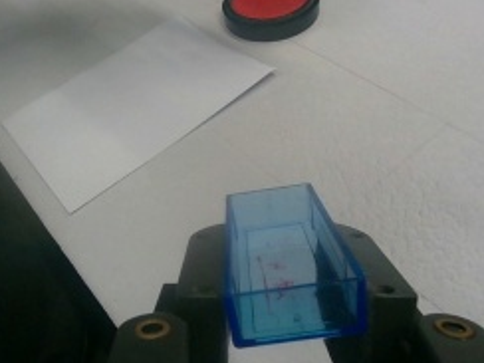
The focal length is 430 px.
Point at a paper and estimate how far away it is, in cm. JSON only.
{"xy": [100, 125], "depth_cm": 27.2}
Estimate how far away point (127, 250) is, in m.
0.22
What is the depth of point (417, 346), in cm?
7.1
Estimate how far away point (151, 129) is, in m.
0.26
